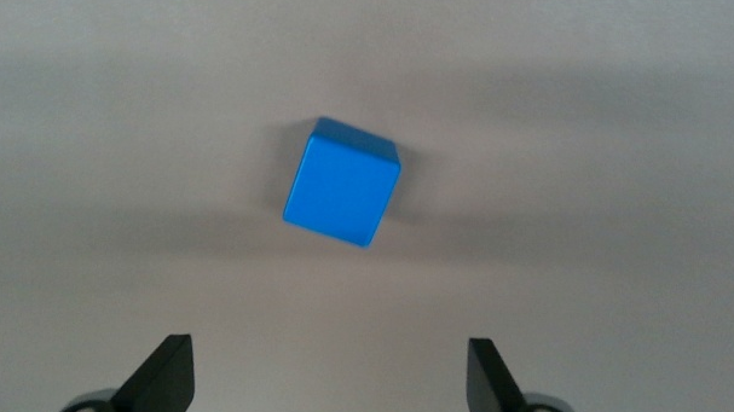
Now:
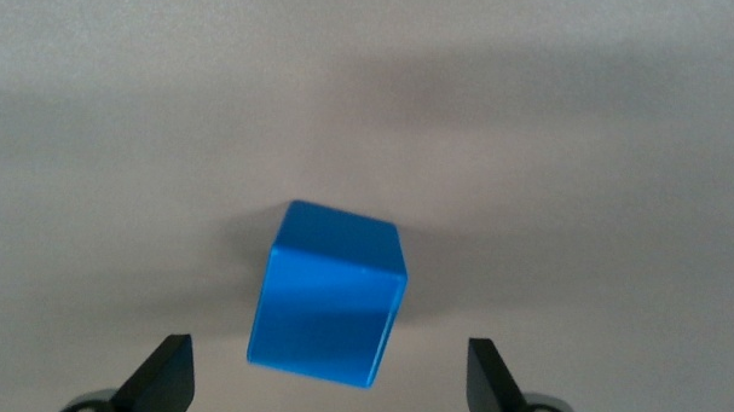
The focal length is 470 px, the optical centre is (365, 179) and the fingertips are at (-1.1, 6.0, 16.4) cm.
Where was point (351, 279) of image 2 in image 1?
[361, 163]
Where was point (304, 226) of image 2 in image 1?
[330, 129]
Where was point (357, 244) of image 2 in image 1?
[367, 145]
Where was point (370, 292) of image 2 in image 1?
[374, 175]
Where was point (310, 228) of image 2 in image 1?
[334, 131]
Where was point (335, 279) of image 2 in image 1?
[351, 162]
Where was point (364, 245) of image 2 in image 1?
[372, 147]
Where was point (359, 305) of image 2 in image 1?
[366, 182]
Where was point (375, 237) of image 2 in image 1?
[380, 143]
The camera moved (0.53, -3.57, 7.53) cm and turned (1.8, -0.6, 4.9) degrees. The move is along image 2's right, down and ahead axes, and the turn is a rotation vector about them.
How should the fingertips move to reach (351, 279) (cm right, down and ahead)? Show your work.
Same point in image 1: (361, 163)
Lens distortion: small
Corrected for the turn = (361, 163) rotated by (-1.8, 0.6, -4.9) degrees = (365, 178)
Disparity in y = 178 - 279 = -101 px
Pixels from centre = 178 - 179 = -1 px
Depth = (focal length * move down - pixels from centre * move ahead) / disparity = (470 * (-3.57) - (-1) * 7.53) / (-101) = (-1677.9 - (-7.53)) / (-101) = -1670.37 / (-101) = 16.5 cm
Right of the camera = (x - centre x) * depth / focal length = (351 - 365) * 16.5 / 470 = -0.5 cm
Down from the camera = (y - centre y) * depth / focal length = (279 - 179) * 16.5 / 470 = 3.5 cm
From the fingertips = (right, down, depth) - fingertips = (-0.5, 3.5, 16.5) - (-1.1, 6.0, 16.4) = (0.6, -2.5, 0.1) cm
Is that point where the fingertips would close? no
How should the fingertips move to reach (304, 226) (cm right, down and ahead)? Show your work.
Same point in image 1: (330, 129)
Lens distortion: small
Corrected for the turn = (330, 129) rotated by (-1.8, 0.6, -4.9) degrees = (332, 147)
Disparity in y = 147 - 226 = -79 px
Pixels from centre = 147 - 179 = -32 px
Depth = (focal length * move down - pixels from centre * move ahead) / disparity = (470 * (-3.57) - (-32) * 7.53) / (-79) = (-1677.9 - (-240.96)) / (-79) = -1436.94 / (-79) = 18.2 cm
Right of the camera = (x - centre x) * depth / focal length = (304 - 365) * 18.2 / 470 = -2.4 cm
Down from the camera = (y - centre y) * depth / focal length = (226 - 179) * 18.2 / 470 = 1.8 cm
From the fingertips = (right, down, depth) - fingertips = (-2.4, 1.8, 18.2) - (-1.1, 6.0, 16.4) = (-1.3, -4.2, 1.8) cm
Is that point where the fingertips would close? no
